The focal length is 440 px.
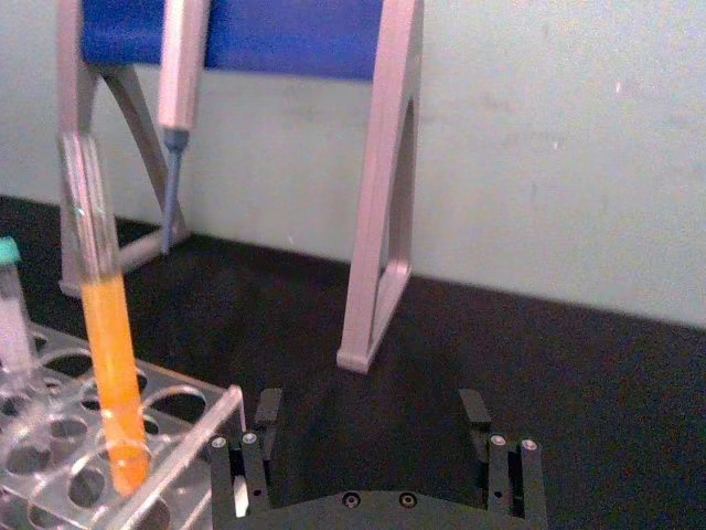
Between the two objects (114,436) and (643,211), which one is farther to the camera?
(643,211)

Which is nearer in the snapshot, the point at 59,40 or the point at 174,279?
the point at 59,40

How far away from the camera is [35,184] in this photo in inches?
24.37

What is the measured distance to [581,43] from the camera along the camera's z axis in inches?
13.79

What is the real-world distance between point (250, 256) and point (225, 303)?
100mm

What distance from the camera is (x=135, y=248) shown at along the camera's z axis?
1.550 feet

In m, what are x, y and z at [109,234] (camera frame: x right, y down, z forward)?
(-0.110, -0.014, 0.198)

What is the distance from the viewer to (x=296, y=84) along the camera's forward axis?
0.440 m

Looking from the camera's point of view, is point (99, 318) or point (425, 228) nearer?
point (99, 318)

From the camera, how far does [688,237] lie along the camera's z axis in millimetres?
385

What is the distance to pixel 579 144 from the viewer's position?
0.381m

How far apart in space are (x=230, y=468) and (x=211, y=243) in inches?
17.04

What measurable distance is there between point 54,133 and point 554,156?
23.90 inches

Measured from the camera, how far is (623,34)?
340 mm

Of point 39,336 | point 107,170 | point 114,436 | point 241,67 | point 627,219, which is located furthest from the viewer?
point 107,170

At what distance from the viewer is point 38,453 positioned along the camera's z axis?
19.4cm

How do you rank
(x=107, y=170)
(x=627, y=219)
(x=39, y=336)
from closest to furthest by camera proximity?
(x=39, y=336)
(x=627, y=219)
(x=107, y=170)

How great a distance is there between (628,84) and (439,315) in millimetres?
249

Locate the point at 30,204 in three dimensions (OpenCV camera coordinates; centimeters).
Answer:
(-45.3, -8.6, 60.9)

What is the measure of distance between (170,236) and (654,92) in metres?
0.408

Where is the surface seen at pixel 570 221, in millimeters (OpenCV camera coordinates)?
(209, -42, 410)

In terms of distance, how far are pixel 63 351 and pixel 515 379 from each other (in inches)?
11.91

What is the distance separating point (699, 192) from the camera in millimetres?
368
